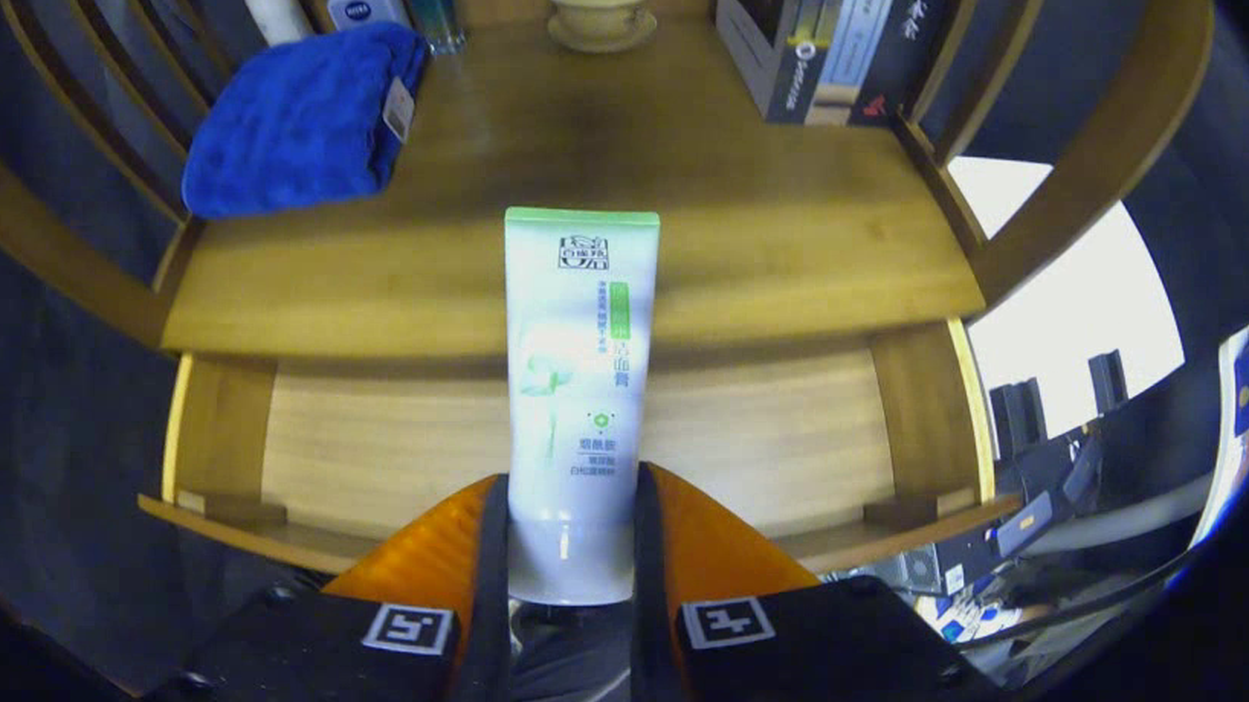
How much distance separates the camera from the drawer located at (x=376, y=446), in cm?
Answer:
36.5 centimetres
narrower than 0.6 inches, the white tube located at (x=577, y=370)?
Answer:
no
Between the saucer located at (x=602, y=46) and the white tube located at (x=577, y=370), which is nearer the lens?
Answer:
the white tube
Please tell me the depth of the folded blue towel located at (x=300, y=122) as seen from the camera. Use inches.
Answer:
12.2 inches
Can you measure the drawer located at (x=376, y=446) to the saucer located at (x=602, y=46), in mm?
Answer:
429 millimetres
